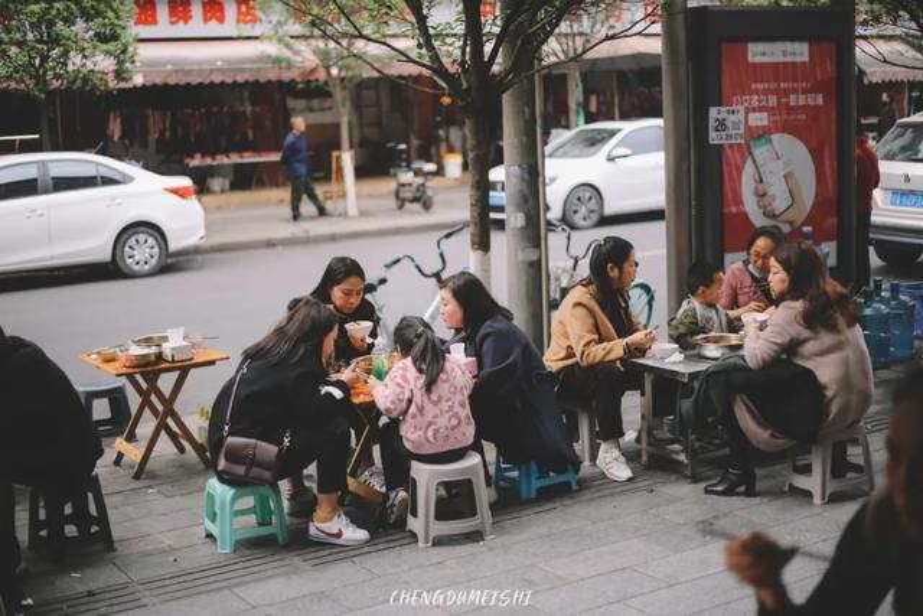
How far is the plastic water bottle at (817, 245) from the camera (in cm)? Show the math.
Opposite edges: (801, 226), (830, 259)
Real size ~ 32.6 cm
Size in pixels = sqrt((830 - 801)**2 + (259 - 226)**2) = 44 px
Focal length ~ 1270 px
Distance = focal length * real size / size in pixels = 1270 * 32.6 / 44 = 941.0 cm
